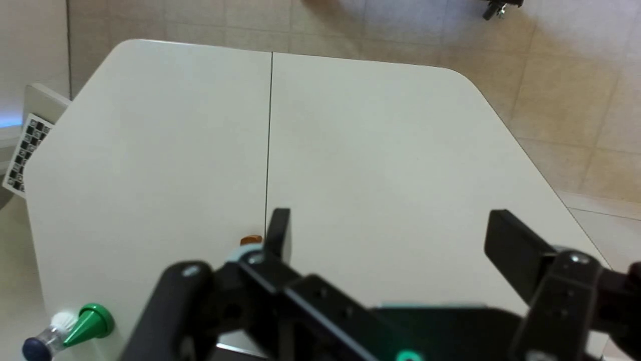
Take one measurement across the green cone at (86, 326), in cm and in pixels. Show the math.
Real span ≈ 5.8 cm
Endpoints: (81, 308), (90, 339)
Span in pixels = √((90 - 81)² + (339 - 308)²) = 32 px
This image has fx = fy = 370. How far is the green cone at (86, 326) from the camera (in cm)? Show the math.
Distance = focal length × real span / span in pixels = 370 × 5.8 / 32 = 67.1 cm
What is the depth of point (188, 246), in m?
0.58
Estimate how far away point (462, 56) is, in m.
1.02
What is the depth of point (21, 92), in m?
1.19
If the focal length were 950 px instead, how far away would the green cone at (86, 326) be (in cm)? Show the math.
Distance = focal length × real span / span in pixels = 950 × 5.8 / 32 = 172.2 cm
